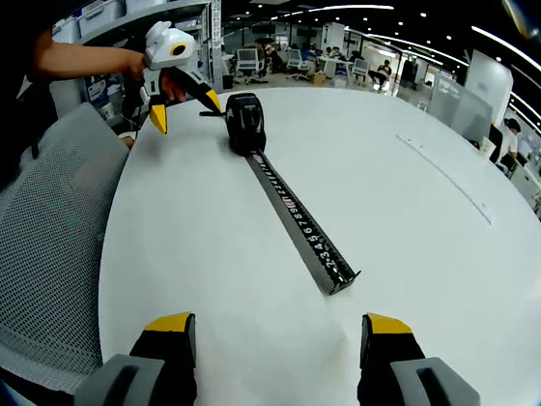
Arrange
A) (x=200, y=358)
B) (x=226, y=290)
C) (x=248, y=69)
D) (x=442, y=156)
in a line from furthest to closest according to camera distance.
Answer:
1. (x=248, y=69)
2. (x=442, y=156)
3. (x=226, y=290)
4. (x=200, y=358)

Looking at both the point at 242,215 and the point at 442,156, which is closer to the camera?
the point at 242,215

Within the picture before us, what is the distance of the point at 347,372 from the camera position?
3.99 inches

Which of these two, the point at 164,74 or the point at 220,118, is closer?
the point at 164,74

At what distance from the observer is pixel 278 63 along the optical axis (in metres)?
4.267

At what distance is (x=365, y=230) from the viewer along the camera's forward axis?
192mm

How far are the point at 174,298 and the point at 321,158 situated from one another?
9.91 inches

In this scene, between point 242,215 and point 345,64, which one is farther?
point 345,64

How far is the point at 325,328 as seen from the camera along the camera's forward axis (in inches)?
5.04

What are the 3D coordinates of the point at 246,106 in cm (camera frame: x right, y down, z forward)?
(-3.4, -13.6, 26.7)

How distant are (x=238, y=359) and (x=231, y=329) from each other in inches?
0.95

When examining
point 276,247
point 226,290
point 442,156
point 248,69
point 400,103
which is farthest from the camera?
point 248,69

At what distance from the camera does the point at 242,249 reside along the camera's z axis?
0.585ft

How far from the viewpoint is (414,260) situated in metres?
0.164

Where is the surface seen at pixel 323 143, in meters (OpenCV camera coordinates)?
(0.085, -0.097, 0.316)

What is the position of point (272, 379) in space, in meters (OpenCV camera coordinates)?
(0.000, 0.120, 0.102)

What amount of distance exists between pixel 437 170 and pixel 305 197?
0.915ft

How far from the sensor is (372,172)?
26.2 cm

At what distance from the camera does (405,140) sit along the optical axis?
354mm

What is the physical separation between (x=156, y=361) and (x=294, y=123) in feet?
1.322

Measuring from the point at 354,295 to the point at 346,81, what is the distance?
5169mm

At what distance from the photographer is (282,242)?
184 millimetres

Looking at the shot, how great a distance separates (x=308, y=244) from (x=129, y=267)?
174mm
